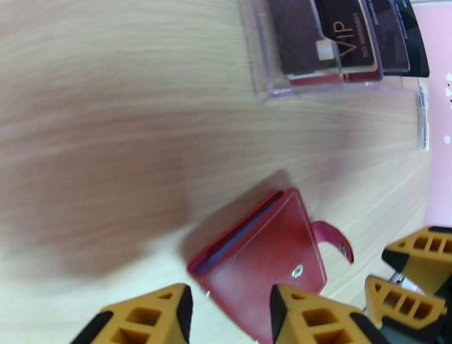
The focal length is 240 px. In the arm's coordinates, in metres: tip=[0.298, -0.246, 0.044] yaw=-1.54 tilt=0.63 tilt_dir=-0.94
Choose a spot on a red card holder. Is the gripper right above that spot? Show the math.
Red card holder: pixel (270, 249)
Where the gripper would land: (206, 266)
Offset right in the image ~ 0.039 m
Offset up in the image ~ 0.002 m
Image right, in the arm's axes = (cos(yaw), sin(yaw)) = (cos(-1.54), sin(-1.54)) = (0.031, -1.000)
Image up, in the arm's axes = (-sin(yaw), cos(yaw)) = (1.000, 0.031)
Move = offset right * image right + offset up * image up = 0.039 * (0.031, -1.000) + 0.002 * (1.000, 0.031) = (0.003, -0.039) m
New position = tip + move = (0.298, -0.246) + (0.003, -0.039) = (0.301, -0.285) m
Length of the move = sqrt(0.003**2 + (-0.039)**2) = 0.039 m
Lined up (within 0.02 m)? 0.039 >= 0.02, so no
